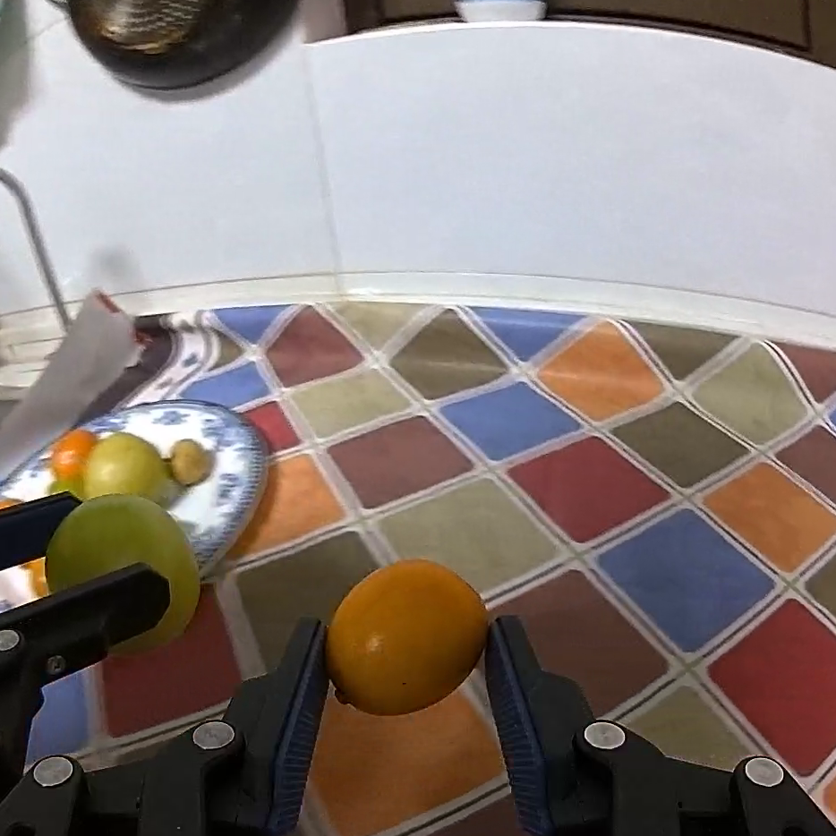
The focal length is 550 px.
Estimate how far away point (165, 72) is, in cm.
30.1
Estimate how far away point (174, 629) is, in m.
0.149
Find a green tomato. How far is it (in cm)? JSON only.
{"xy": [118, 531], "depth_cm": 14.5}
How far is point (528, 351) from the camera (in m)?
0.370
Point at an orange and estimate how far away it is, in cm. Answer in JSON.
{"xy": [406, 635], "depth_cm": 10.8}
